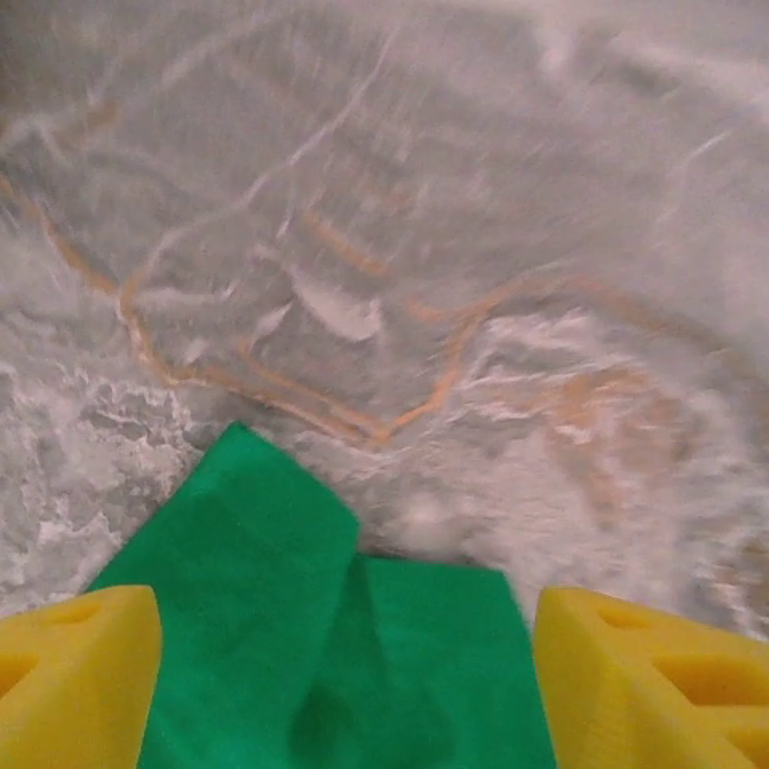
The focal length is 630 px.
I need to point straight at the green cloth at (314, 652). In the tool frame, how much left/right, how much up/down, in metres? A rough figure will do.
left 0.01, down 0.06
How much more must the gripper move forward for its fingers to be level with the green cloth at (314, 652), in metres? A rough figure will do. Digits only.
0.05
